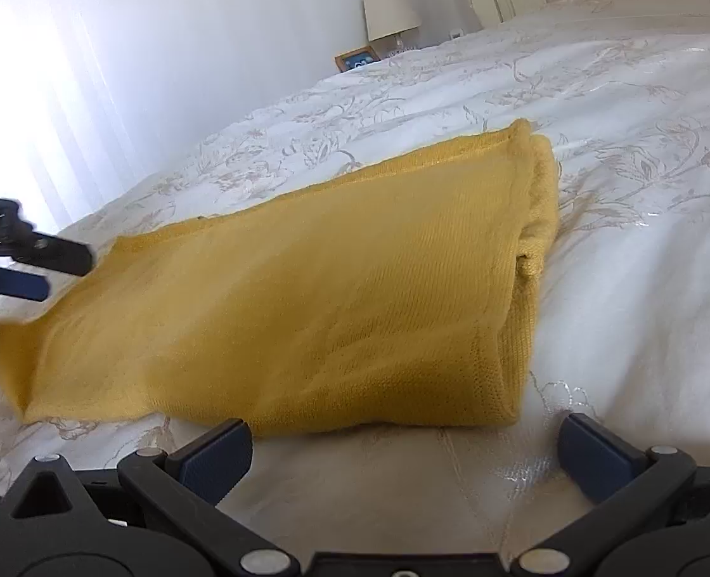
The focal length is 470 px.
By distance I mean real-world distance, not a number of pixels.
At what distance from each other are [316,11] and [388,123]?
152.9 centimetres

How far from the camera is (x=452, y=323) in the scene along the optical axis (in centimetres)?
14.9

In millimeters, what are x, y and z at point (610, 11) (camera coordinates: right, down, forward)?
(472, -547, 702)

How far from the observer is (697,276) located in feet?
0.452

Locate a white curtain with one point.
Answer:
(84, 26)

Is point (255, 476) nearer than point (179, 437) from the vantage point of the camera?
Yes

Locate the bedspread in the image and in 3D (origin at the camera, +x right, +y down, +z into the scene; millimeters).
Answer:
(686, 253), at (128, -15, 151)

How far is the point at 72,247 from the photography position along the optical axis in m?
0.214

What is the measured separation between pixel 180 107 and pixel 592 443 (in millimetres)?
1687

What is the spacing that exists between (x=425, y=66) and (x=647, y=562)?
929mm

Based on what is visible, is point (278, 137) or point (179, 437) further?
point (278, 137)

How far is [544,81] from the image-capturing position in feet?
1.352

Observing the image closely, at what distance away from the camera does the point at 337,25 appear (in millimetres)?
1716

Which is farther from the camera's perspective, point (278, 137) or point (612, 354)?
point (278, 137)

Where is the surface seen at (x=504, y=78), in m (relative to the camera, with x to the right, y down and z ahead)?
(0.158, -0.233, 0.466)

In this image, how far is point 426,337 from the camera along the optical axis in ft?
0.483

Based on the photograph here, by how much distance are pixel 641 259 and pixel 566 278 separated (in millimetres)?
32

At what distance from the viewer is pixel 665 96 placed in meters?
0.303

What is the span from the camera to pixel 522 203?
210 mm
